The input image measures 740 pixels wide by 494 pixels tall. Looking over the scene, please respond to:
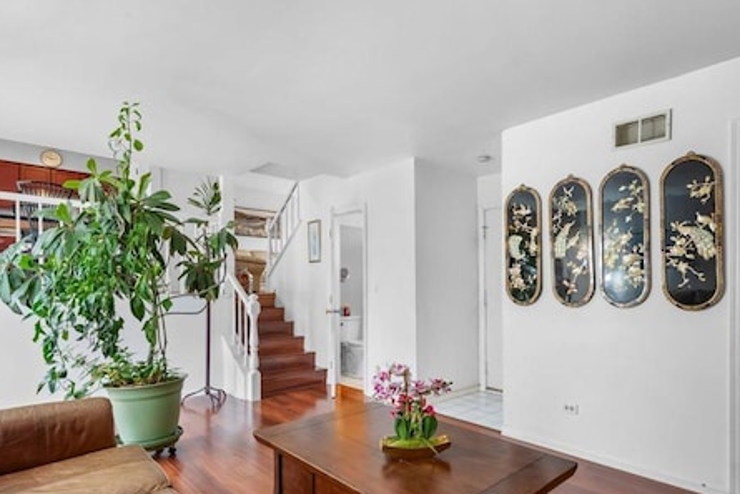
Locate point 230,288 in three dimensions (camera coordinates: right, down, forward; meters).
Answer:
(-1.50, 0.48, 5.04)

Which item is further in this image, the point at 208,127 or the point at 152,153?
the point at 152,153

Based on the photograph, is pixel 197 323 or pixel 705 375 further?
pixel 197 323

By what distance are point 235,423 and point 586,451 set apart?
9.18 feet

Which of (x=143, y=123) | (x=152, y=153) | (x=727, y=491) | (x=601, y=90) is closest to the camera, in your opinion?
(x=727, y=491)

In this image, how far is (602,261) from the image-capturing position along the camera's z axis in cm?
287

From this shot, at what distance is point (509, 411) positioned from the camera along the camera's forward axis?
334cm

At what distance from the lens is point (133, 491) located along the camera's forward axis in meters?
1.66

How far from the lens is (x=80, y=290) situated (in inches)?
121

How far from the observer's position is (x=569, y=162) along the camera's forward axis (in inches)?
123

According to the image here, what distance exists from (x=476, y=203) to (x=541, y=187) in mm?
1703

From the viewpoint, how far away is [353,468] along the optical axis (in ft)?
5.58

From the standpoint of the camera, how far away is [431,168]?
460 centimetres

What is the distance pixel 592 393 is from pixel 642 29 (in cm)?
214

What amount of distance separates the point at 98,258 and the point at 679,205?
3.58 metres

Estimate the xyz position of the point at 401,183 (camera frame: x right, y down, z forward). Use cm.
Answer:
(33, -61, 455)

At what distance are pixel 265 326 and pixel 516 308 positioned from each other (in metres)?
3.32

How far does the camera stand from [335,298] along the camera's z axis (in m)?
4.96

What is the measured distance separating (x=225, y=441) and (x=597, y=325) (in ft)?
9.27

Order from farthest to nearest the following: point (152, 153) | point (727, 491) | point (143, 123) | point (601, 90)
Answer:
point (152, 153) → point (143, 123) → point (601, 90) → point (727, 491)

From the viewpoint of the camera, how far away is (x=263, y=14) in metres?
2.19

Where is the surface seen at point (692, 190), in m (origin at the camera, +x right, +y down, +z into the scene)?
(1.85, -0.32, 2.48)

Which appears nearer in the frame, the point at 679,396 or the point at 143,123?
the point at 679,396
